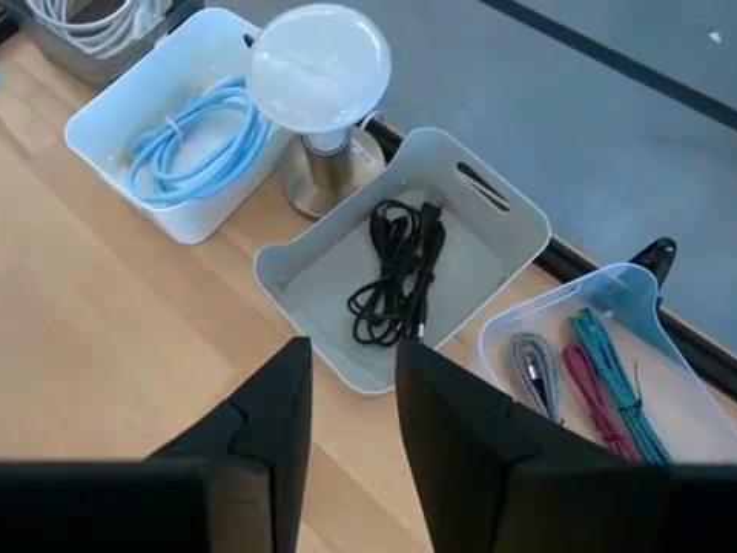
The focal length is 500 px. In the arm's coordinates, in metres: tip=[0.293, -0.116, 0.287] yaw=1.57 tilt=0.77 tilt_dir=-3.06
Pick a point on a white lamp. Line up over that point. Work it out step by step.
White lamp: pixel (317, 69)
Going straight down, the gripper lands at: (355, 452)
Offset right in the image ≈ -0.018 m
Offset up in the image ≈ 0.221 m
Image right, in the arm's axes = (cos(yaw), sin(yaw)) = (cos(1.57), sin(1.57)) = (0.001, 1.000)
Image up, in the arm's axes = (-sin(yaw), cos(yaw)) = (-1.000, 0.001)
Move = offset right * image right + offset up * image up = -0.018 * (0.001, 1.000) + 0.221 * (-1.000, 0.001) = (-0.221, -0.018) m
New position = tip + move = (0.293, -0.116) + (-0.221, -0.018) = (0.072, -0.134) m
Length of the move = sqrt((-0.221)^2 + (-0.018)^2) = 0.222 m
Lined up before the move (within 0.02 m)? 0.222 >= 0.02, so no
